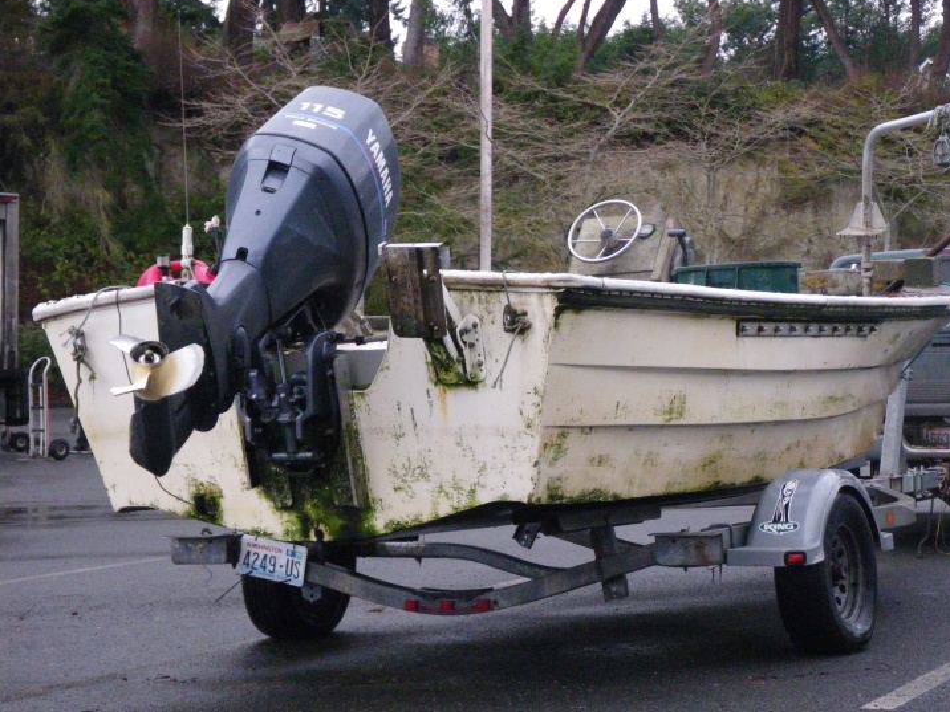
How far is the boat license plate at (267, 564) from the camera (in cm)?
917.0
